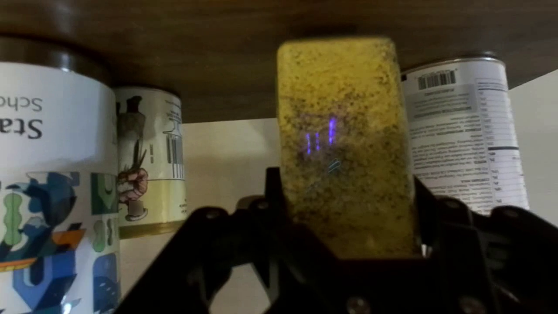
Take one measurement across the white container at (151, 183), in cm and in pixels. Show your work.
Actual size ≈ 9.7 cm
Opposite edges: (146, 87), (153, 233)
Apparent size = √((153 − 146)² + (233 − 87)²) = 146 px
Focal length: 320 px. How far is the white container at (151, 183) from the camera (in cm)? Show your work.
Distance = focal length × actual size / apparent size = 320 × 9.7 / 146 = 21.3 cm
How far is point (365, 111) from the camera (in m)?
0.134
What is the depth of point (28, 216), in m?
0.137
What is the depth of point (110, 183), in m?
0.175
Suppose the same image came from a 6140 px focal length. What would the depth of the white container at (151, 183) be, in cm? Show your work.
Distance = focal length × actual size / apparent size = 6140 × 9.7 / 146 = 407.9 cm
